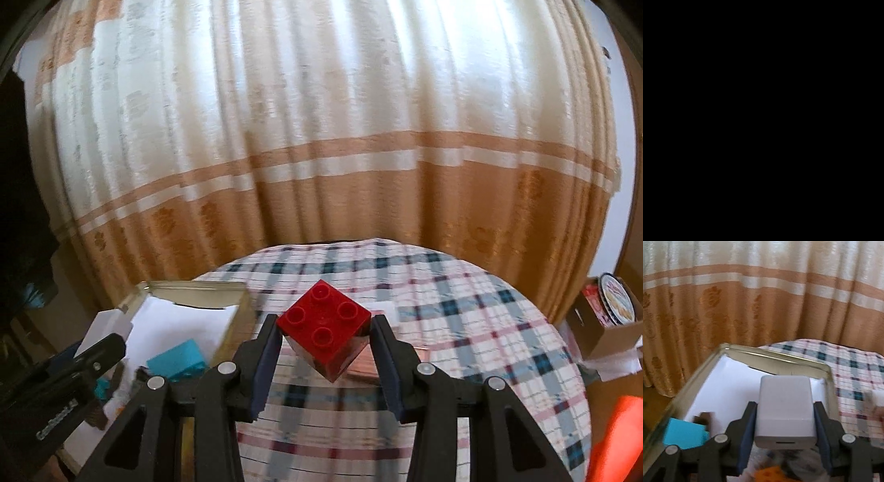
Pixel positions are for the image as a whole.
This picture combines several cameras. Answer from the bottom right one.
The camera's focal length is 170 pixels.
In the real world, how wide is the white charger block at (785, 410)?
A: 2cm
B: 4cm
=> B: 4cm
What's the distance to the teal block at (685, 433) from the camera position?
A: 4cm
B: 2cm
C: 7cm
D: 13cm
=> D: 13cm
Tell me how far into the scene the curtain at (790, 271) sits, measured from the camera.
A: 43cm
B: 94cm
=> A: 43cm
